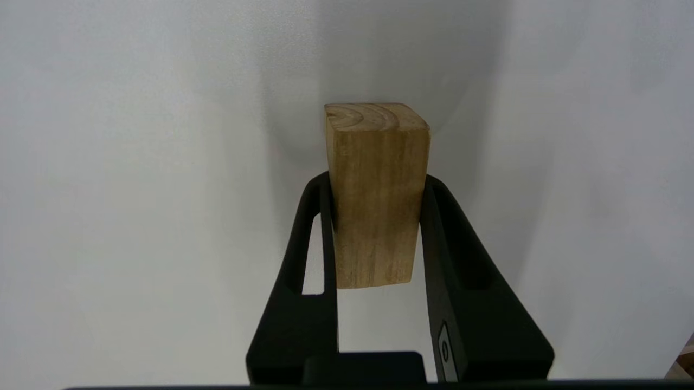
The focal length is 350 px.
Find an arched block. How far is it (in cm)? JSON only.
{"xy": [377, 195], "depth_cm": 10.4}
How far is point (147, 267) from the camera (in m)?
0.159
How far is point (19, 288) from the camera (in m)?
0.163
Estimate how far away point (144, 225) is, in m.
0.148
